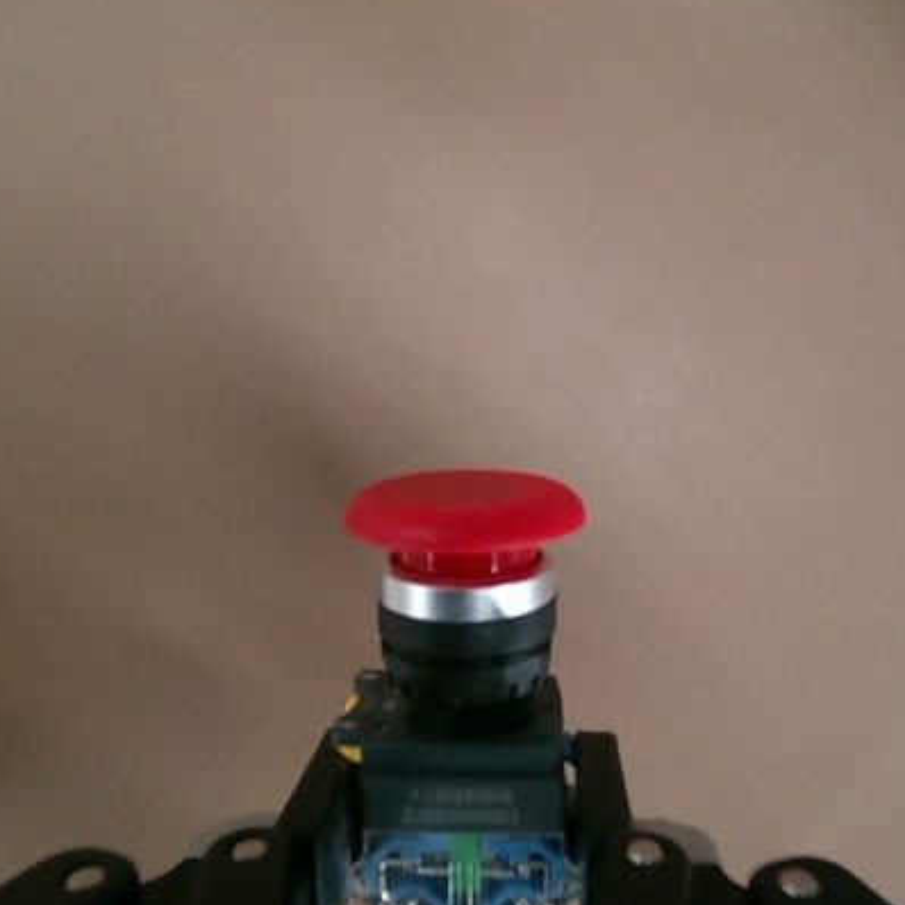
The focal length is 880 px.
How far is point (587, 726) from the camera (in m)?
0.419
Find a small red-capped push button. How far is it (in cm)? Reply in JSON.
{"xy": [460, 528], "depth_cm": 13.4}
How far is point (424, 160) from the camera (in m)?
0.387
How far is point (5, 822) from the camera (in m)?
0.407
